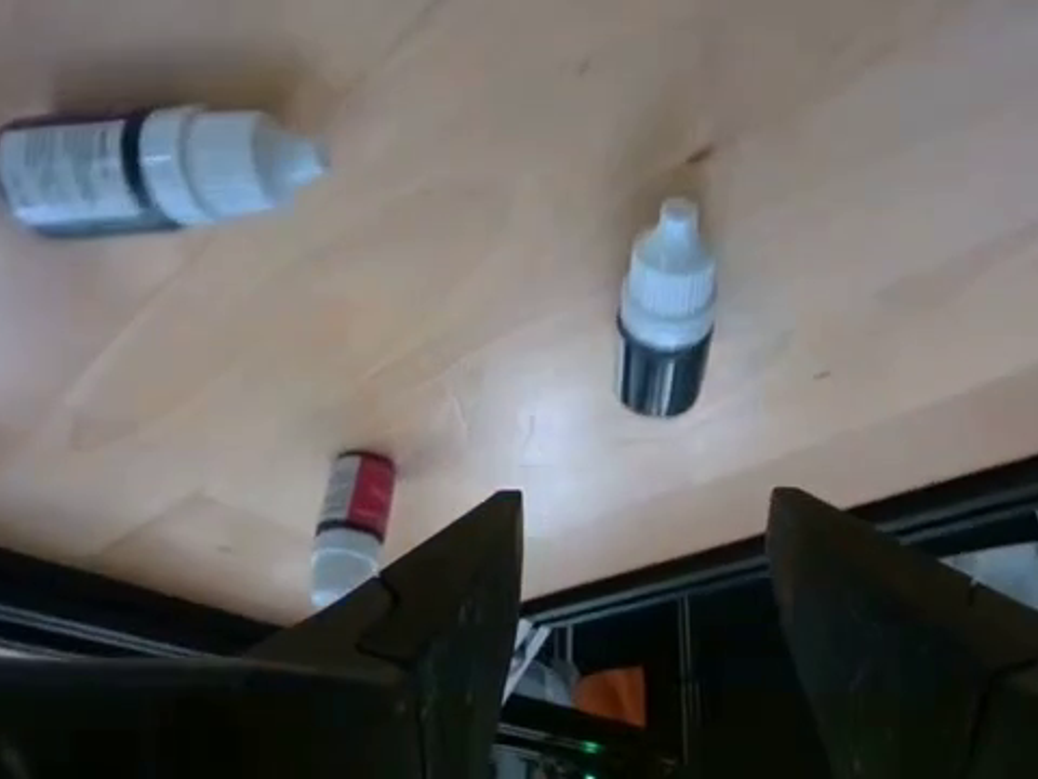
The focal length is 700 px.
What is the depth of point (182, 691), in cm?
3.4
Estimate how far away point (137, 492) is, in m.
0.22
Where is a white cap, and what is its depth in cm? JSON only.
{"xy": [223, 163], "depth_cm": 9.9}
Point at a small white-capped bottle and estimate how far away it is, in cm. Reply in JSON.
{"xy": [167, 169], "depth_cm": 9.9}
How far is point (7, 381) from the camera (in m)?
0.17
